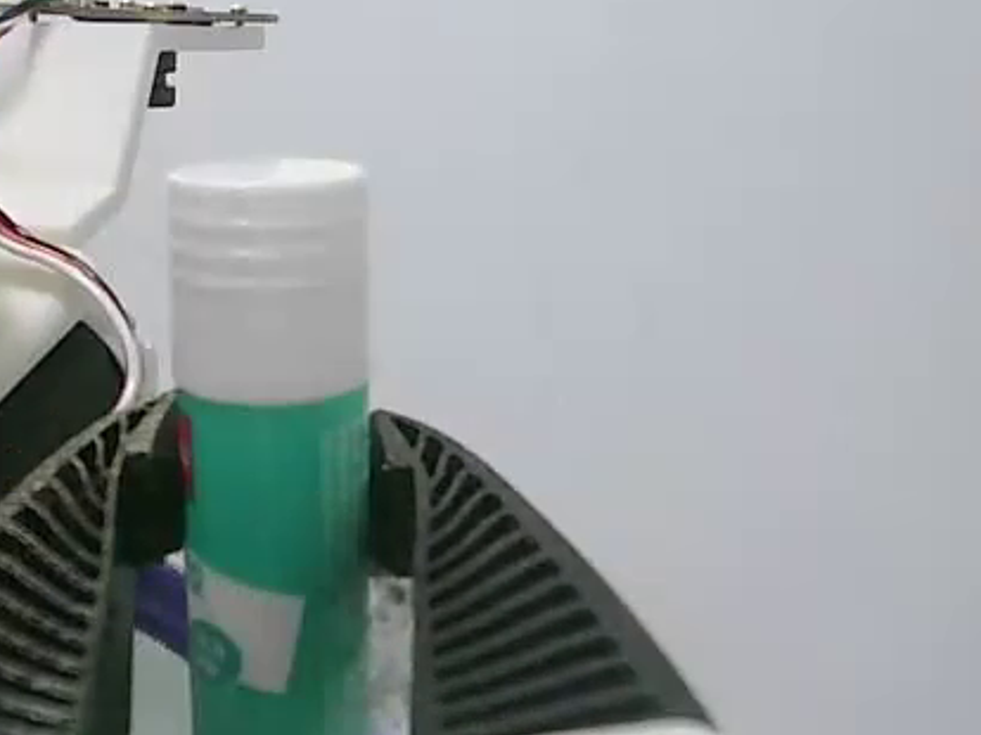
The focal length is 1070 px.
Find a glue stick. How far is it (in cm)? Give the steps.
Position in the image: (266, 344)
Edges: (193, 478), (368, 475)
Size in pixels = √((368 − 193)² + (478 − 475)²) = 175 px
True size ≈ 1.9 cm
Depth = focal length × true size ÷ size in pixels = 1070 × 1.9 ÷ 175 = 11.6 cm
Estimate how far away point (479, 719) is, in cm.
8.0
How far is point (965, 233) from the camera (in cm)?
40.8
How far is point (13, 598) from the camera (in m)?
0.090
